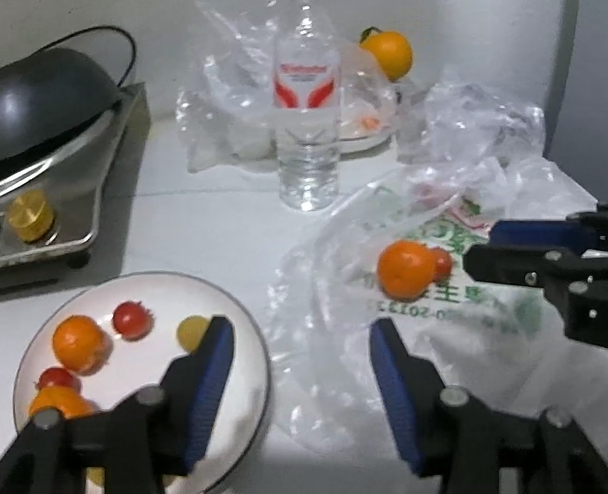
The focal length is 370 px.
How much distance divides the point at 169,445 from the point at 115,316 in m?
0.192

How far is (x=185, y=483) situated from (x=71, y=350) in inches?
4.39

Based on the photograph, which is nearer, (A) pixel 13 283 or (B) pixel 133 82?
(A) pixel 13 283

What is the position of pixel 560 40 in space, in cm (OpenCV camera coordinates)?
(68.4, -53.7, 66.4)

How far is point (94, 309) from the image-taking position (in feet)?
0.786

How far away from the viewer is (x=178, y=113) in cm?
38.4

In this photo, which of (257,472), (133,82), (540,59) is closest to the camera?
(257,472)

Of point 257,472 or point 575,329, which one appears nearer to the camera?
point 575,329

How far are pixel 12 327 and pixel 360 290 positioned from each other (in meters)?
0.314

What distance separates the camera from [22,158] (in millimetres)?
297

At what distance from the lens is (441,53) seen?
0.649 m

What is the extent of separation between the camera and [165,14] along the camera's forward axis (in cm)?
49.5

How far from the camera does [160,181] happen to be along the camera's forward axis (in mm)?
428

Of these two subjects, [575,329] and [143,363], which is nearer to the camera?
[575,329]

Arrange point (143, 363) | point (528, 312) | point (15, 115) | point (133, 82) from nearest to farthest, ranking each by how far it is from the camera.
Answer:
1. point (143, 363)
2. point (528, 312)
3. point (15, 115)
4. point (133, 82)

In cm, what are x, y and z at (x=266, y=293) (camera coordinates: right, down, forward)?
(-3.0, 3.7, 28.8)

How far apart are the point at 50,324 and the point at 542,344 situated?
37.5 cm

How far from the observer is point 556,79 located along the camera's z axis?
0.739 metres

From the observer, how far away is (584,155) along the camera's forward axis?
1.752ft

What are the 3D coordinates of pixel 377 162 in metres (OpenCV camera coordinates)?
(0.097, -0.110, 0.460)

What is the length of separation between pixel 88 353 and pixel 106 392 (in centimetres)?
2.9

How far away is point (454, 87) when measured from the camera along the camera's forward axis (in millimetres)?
319

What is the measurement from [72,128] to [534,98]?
39.89 inches
